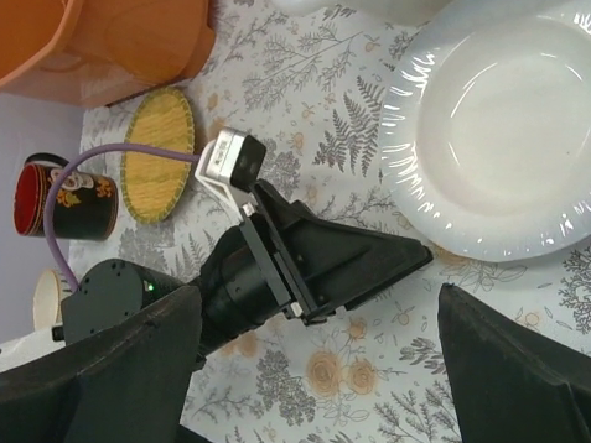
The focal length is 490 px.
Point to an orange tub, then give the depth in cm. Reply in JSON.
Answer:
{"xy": [102, 10], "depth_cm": 49.9}

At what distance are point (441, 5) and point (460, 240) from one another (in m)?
0.17

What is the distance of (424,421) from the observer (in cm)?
35.0

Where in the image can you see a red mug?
(65, 201)

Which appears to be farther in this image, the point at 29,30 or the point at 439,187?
the point at 29,30

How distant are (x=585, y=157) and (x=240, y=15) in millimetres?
423

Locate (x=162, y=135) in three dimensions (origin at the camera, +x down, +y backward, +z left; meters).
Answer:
(-0.112, -0.650, 0.173)

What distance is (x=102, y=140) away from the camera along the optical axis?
81.4 cm

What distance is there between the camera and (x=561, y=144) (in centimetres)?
29.7

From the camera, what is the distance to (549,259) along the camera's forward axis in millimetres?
300

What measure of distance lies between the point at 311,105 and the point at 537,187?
0.23 m

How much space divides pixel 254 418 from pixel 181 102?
1.227 ft

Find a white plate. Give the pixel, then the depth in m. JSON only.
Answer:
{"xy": [528, 115], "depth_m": 0.312}

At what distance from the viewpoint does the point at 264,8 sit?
0.54m

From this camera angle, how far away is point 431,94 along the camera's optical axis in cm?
34.6

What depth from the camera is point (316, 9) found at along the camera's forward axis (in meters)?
0.31

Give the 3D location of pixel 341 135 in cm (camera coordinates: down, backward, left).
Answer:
(-7.7, -43.8, -4.2)

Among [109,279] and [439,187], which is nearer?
[109,279]

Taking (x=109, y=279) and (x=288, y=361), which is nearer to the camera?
(x=109, y=279)

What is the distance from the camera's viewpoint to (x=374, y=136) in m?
0.41

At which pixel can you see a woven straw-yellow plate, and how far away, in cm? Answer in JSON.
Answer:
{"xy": [155, 188], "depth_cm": 64.7}
